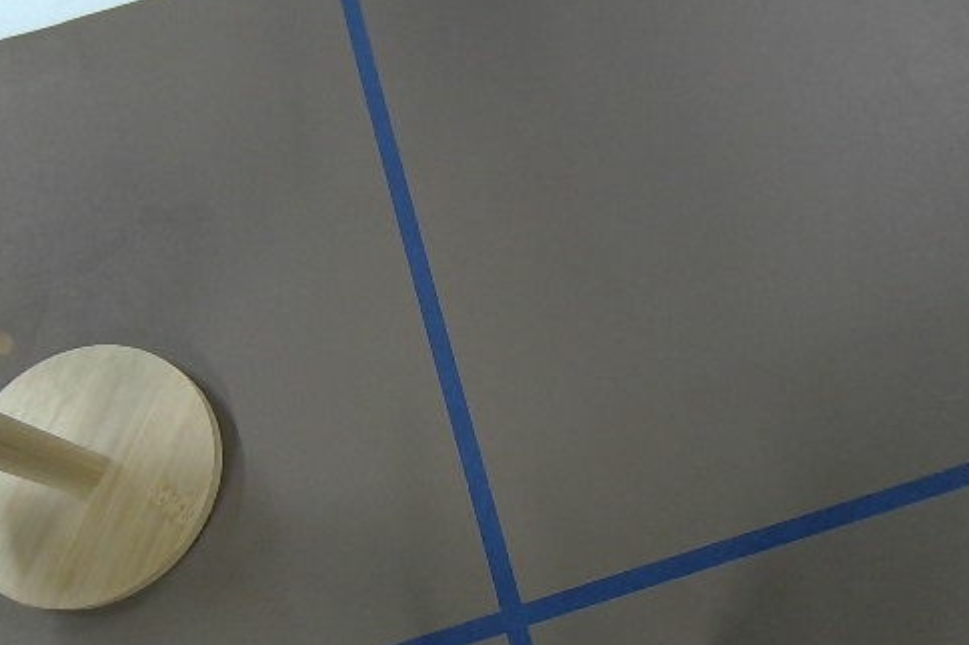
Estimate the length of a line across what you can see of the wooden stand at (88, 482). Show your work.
Real span ≈ 12.7 cm
Opposite edges: (88, 347), (88, 607)
Apparent span = 607 − 347 = 260 px
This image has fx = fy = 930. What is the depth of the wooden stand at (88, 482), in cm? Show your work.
Depth = focal length × real span ÷ apparent span = 930 × 12.7 ÷ 260 = 45.4 cm
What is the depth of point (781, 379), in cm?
45.7
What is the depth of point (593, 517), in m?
0.440
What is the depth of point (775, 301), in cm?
46.9
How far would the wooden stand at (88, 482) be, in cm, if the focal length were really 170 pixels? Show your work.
Depth = focal length × real span ÷ apparent span = 170 × 12.7 ÷ 260 = 8.3 cm
